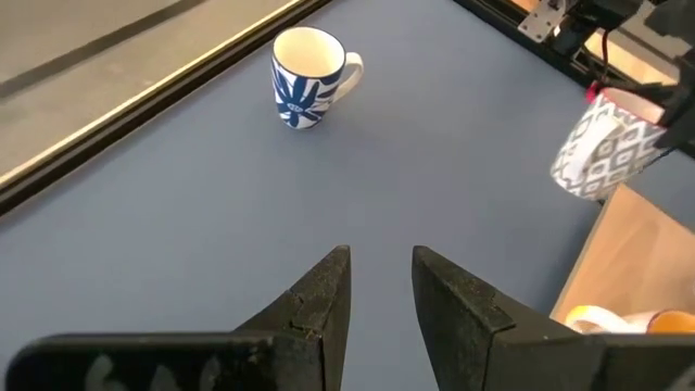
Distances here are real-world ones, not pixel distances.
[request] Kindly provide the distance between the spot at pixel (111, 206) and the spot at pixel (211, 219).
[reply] around 4.3 inches
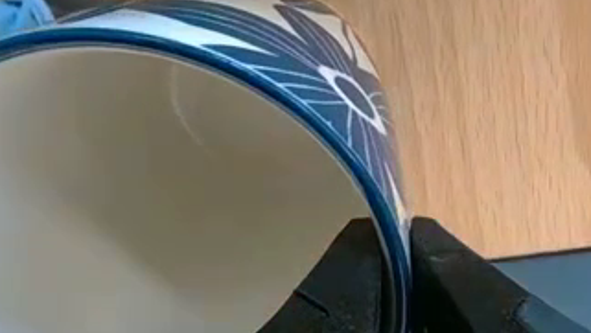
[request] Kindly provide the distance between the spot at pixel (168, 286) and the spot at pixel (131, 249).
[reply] around 0.5 inches
